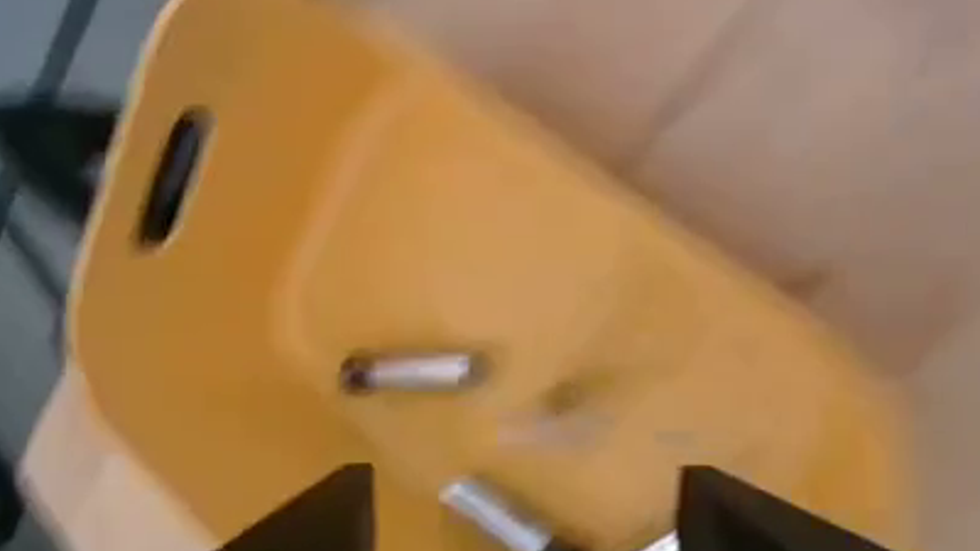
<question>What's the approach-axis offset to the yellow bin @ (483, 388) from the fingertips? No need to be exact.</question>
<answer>Along the gripper's pointing direction, the yellow bin @ (483, 388) lies ahead of the fingertips by 141 millimeters.</answer>
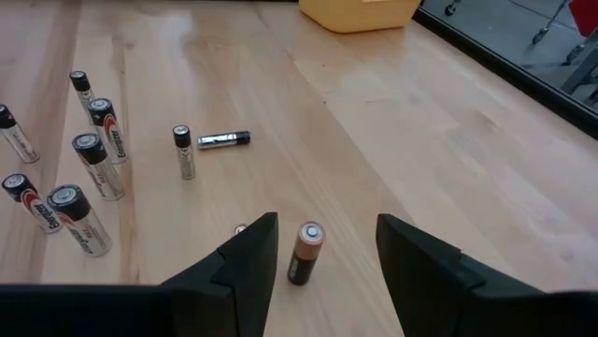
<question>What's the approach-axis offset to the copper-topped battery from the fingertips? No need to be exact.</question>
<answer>Along the gripper's pointing direction, the copper-topped battery lies ahead of the fingertips by 35 millimeters.</answer>
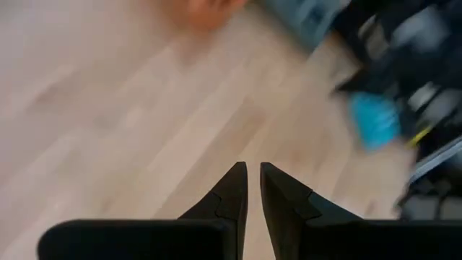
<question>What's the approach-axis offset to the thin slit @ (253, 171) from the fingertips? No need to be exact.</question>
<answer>Along the gripper's pointing direction, the thin slit @ (253, 171) lies ahead of the fingertips by 222 millimeters.</answer>
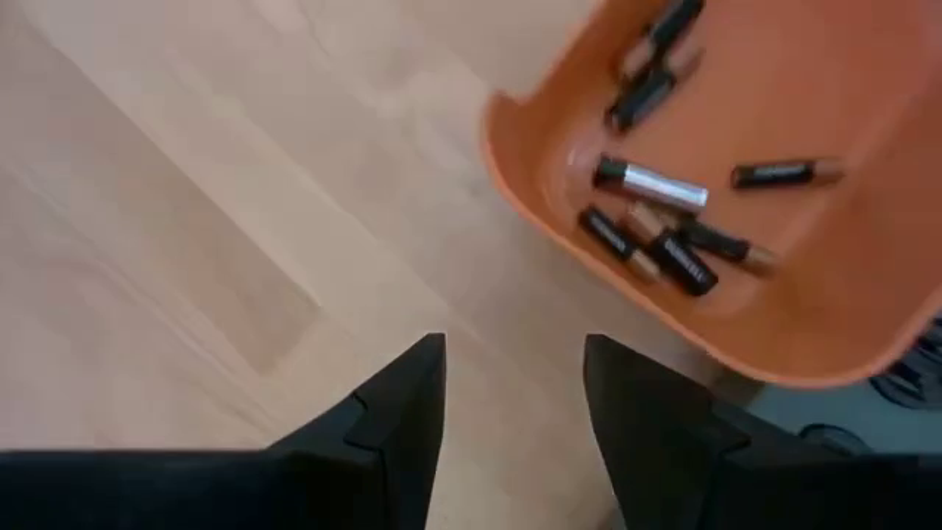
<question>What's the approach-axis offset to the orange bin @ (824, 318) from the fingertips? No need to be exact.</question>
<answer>Along the gripper's pointing direction, the orange bin @ (824, 318) lies ahead of the fingertips by 47 millimeters.</answer>
